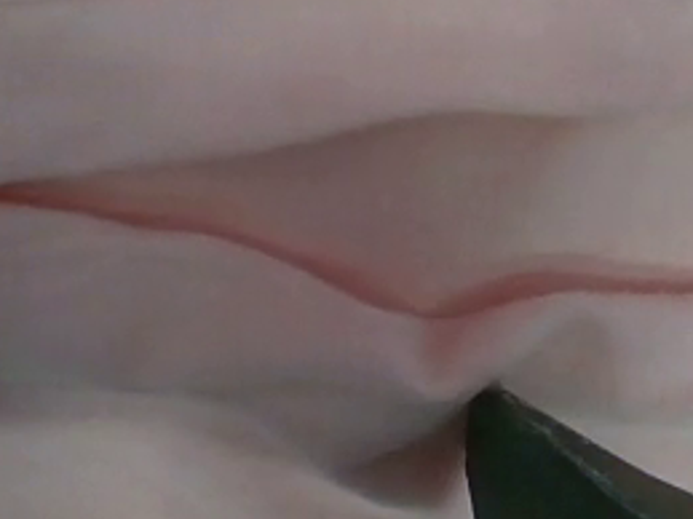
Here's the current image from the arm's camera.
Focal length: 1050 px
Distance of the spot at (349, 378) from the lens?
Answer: Approx. 15.0 cm
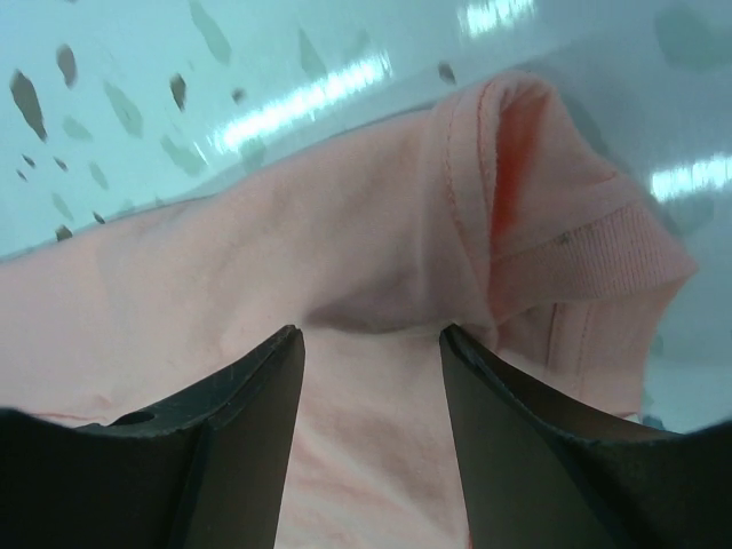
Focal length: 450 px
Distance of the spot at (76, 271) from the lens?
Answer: Approx. 21.0 cm
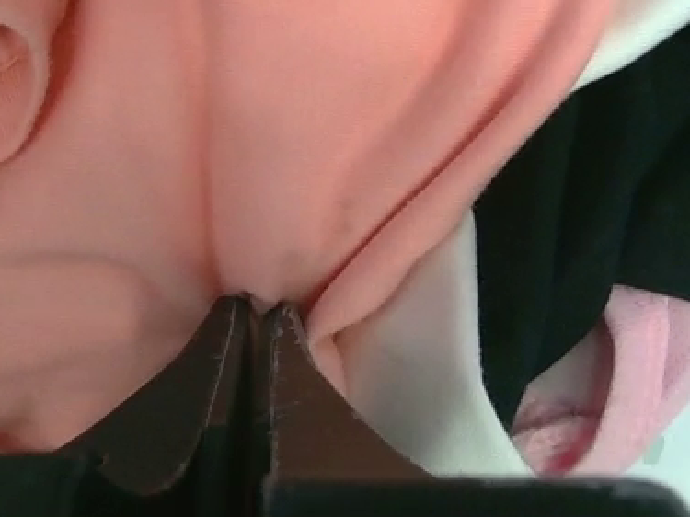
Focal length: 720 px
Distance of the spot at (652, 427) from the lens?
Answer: Approx. 15.1 cm
